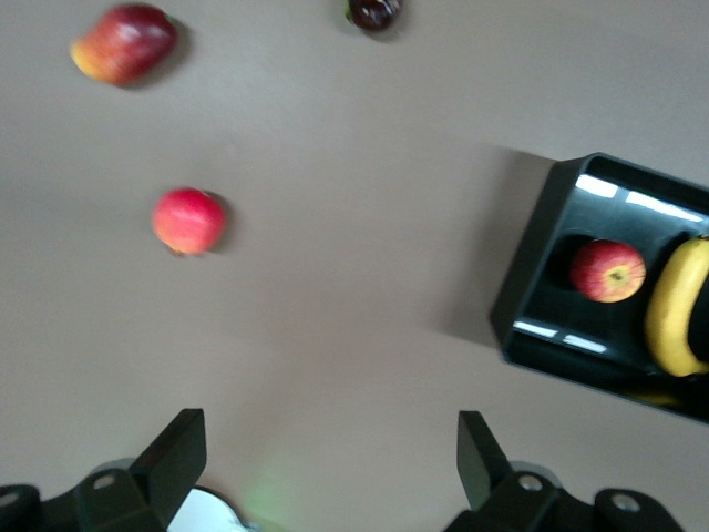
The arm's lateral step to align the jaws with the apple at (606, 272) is 29.1 centimeters to the right.
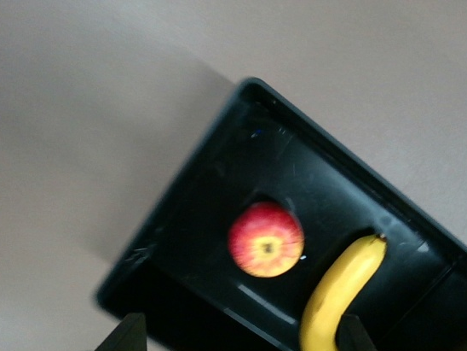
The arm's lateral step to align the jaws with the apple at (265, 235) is 1.2 centimeters to the right.
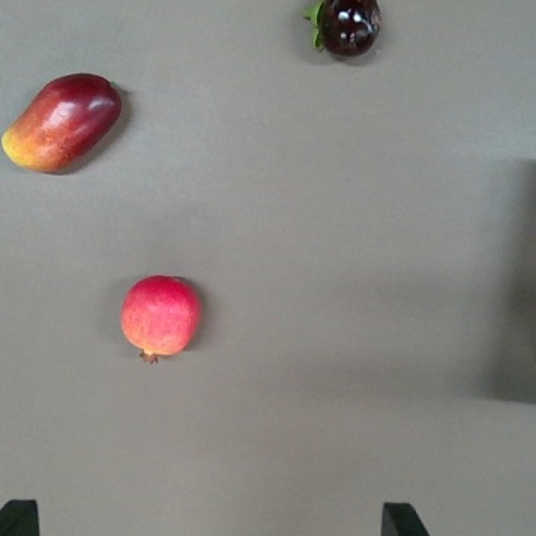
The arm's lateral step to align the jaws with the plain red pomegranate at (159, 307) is 7.3 centimeters to the left.
